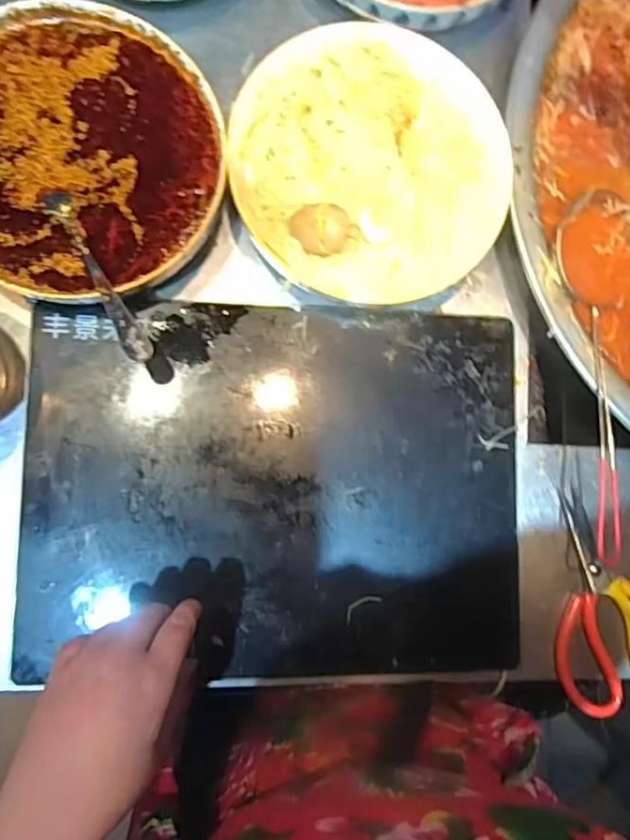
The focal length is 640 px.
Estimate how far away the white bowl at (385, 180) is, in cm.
53.3
